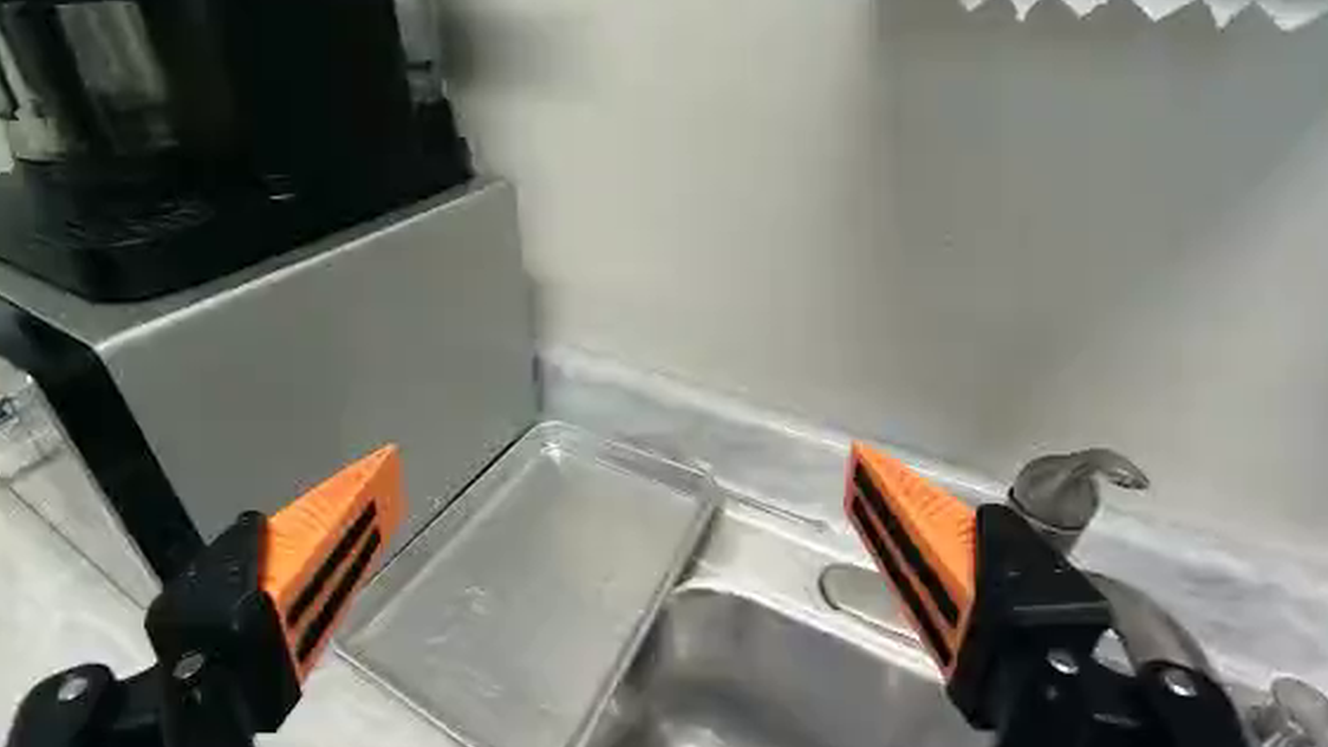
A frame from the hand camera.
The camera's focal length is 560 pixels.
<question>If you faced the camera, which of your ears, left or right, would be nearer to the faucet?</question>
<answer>left</answer>
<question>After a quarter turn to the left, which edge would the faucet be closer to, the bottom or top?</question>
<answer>top</answer>
